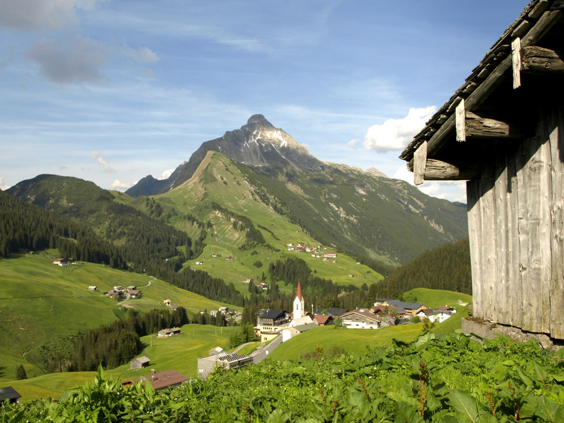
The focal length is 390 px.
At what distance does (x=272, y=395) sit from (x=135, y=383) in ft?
8.15

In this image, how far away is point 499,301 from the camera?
9.43 m

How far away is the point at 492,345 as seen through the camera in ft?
26.9

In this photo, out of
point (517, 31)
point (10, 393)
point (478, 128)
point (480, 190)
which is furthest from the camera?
point (10, 393)

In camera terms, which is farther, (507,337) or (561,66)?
(507,337)

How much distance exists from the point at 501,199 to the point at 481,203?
756 mm

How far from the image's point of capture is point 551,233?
313 inches

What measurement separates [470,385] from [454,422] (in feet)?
9.53

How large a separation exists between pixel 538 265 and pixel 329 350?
25.1m

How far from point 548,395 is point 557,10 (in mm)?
5636

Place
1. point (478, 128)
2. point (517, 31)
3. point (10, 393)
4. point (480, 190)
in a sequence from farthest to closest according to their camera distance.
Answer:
point (10, 393)
point (480, 190)
point (478, 128)
point (517, 31)

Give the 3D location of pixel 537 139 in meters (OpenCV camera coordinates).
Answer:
(5.27, -1.49, 8.39)

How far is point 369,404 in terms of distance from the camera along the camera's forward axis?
4524 mm

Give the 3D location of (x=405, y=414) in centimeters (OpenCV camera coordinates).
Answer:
(120, 199, 391)

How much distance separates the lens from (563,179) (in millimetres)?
7771

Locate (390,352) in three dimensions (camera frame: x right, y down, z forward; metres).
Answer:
(2.44, 3.18, 9.02)

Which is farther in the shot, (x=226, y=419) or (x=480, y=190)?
(x=480, y=190)

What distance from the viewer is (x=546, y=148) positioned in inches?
321

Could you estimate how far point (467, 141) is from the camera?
32.7ft

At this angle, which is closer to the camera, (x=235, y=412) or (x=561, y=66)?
(x=235, y=412)

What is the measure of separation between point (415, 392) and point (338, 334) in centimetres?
6365

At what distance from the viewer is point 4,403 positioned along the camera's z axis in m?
5.68

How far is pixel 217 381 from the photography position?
9159 mm
